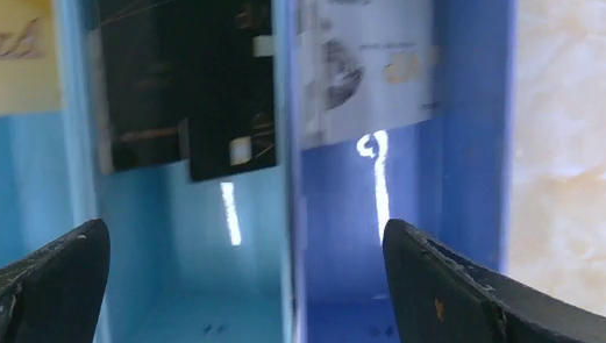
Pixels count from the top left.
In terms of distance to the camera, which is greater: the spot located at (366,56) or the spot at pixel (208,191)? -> spot at pixel (208,191)
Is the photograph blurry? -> Yes, the photograph is noticeably blurry.
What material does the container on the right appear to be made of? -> It appears to be made of smooth, glossy plastic.
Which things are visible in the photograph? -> Blue bins, flat dark items, a flat pale item, a flat yellowish item, black gripper fingers and a pale mottled surface.
